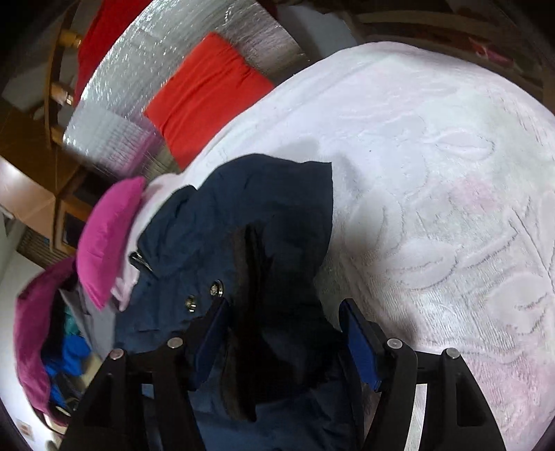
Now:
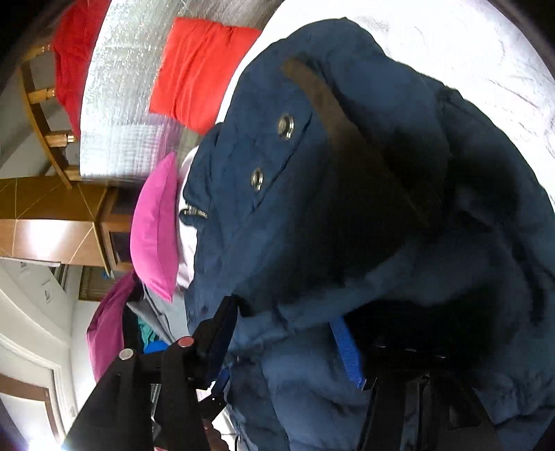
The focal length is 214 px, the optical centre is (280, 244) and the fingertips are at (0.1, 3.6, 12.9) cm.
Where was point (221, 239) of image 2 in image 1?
[156, 319]
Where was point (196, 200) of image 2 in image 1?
[146, 253]
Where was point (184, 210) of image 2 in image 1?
[134, 254]
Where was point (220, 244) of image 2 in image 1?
[155, 321]
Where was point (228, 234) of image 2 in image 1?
[162, 320]
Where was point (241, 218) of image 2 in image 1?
[177, 318]
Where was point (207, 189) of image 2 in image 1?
[158, 251]
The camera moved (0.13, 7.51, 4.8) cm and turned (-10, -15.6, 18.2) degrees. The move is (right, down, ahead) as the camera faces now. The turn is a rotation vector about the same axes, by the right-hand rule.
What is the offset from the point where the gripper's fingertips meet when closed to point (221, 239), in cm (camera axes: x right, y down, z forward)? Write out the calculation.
Match in image 1: (156, 319)
Lens distortion: too large to triangulate
Depth by eye ≈ 18.6 cm
Right of the camera ≈ -5.3 cm
Down from the camera ≈ -0.4 cm
Offset = (right, down, depth) - fingertips = (-5.3, -0.4, 18.6) - (0.1, 3.6, 12.9) = (-5.4, -4.0, 5.7) cm
Would closing now pinch that exact spot? no
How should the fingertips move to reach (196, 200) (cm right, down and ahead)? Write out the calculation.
Match in image 1: (146, 253)
Lens distortion: too large to triangulate
Depth by eye ≈ 28.7 cm
Right of the camera ≈ -12.2 cm
Down from the camera ≈ -6.3 cm
Offset = (right, down, depth) - fingertips = (-12.2, -6.3, 28.7) - (0.1, 3.6, 12.9) = (-12.3, -9.9, 15.8) cm
Would closing now pinch that exact spot? no
